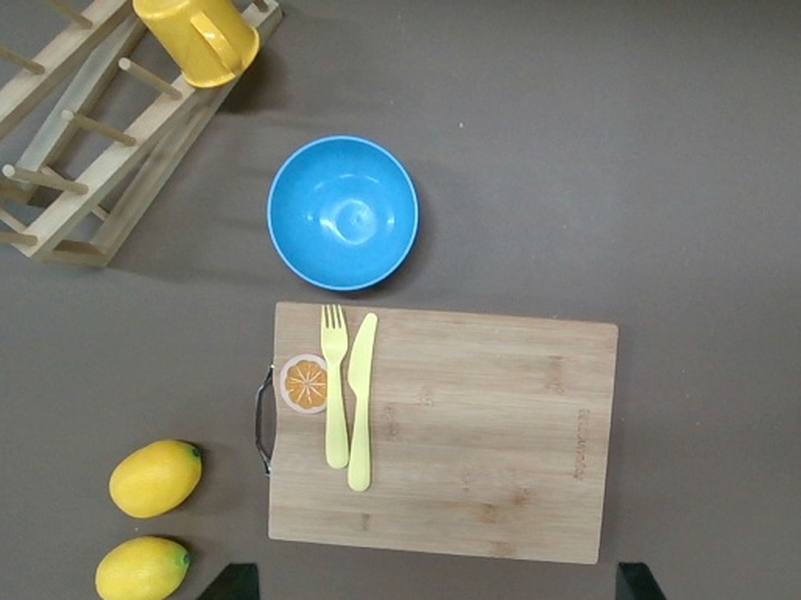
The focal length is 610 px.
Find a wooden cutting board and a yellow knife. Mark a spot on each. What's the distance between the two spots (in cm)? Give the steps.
Wooden cutting board: pixel (491, 404), depth: about 58.0 cm
Yellow knife: pixel (359, 368), depth: about 57.7 cm
Difference across the image: about 13.1 cm
Depth difference = 58.0 - 57.7 = 0.3 cm
Straight-line distance = sqrt(difference across the image^2 + depth difference^2) = sqrt(13.1^2 + 0.3^2) = 13.1 cm
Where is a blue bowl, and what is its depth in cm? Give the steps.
Pixel: (342, 200)
Edge pixels: (342, 136), (342, 290)
Size in pixels = 290 - 136 = 154 px
Real size: about 13.5 cm
Distance = focal length * real size / size in pixels = 610 * 13.5 / 154 = 53.5 cm
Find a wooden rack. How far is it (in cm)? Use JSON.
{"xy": [145, 150], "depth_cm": 52.9}
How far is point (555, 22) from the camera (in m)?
0.56
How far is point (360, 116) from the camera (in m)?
0.57
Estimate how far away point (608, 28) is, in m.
0.56
